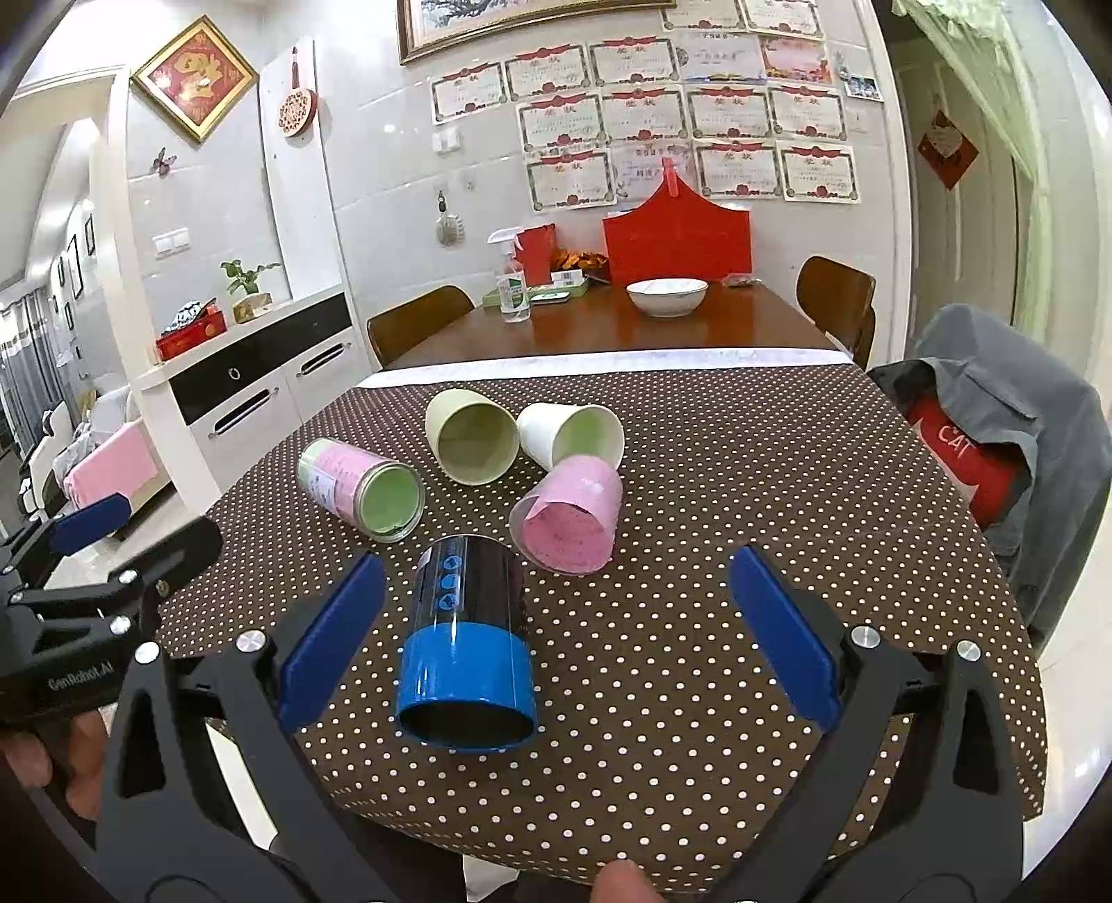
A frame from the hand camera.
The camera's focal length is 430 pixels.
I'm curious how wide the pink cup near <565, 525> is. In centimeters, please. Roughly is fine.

Roughly 7 cm

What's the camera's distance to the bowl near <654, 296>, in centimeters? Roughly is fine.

Roughly 80 cm

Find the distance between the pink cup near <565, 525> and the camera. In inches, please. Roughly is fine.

Roughly 11 in

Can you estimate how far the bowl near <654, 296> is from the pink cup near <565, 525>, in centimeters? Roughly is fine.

Roughly 64 cm

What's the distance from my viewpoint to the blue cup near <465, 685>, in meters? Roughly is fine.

Roughly 0.15 m

